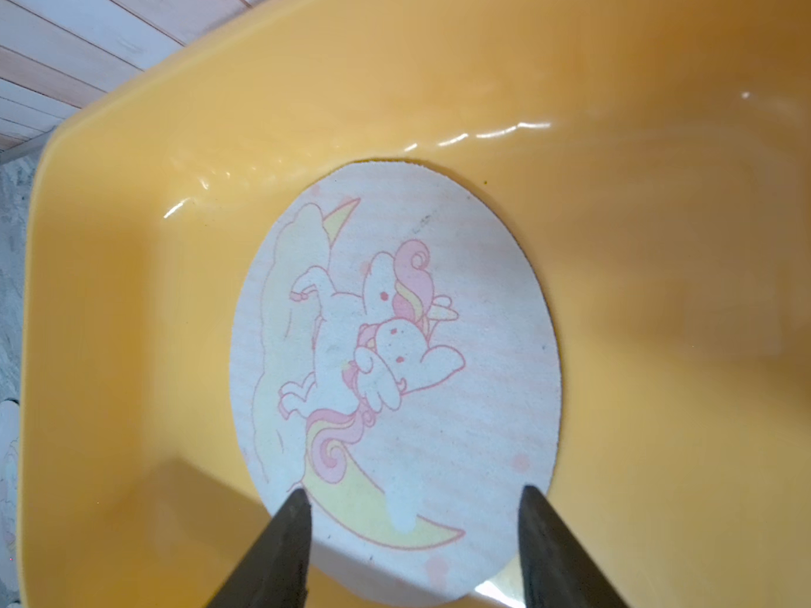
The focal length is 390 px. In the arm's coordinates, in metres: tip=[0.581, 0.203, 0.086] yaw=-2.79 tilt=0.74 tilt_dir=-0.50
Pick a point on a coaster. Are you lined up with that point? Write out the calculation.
Coaster: pixel (395, 363)
Spot straight below the gripper: (504, 446)
Gap right in the picture ≈ -0.048 m
Gap up in the picture ≈ 0.025 m
Picture right, in the arm's axes = (cos(yaw), sin(yaw)) = (cos(-2.79), sin(-2.79)) = (-0.939, -0.344)
Picture up, in the arm's axes = (-sin(yaw), cos(yaw)) = (0.344, -0.939)
Move = gap right * picture right + gap up * picture up = -0.048 * (-0.939, -0.344) + 0.025 * (0.344, -0.939) = (0.054, -0.007) m
New position = tip + move = (0.581, 0.203) + (0.054, -0.007) = (0.635, 0.196) m
Length of the move = sqrt(0.054^2 + (-0.007)^2) = 0.054 m
Lined up (within 0.02 m)? 0.054 >= 0.02, so no
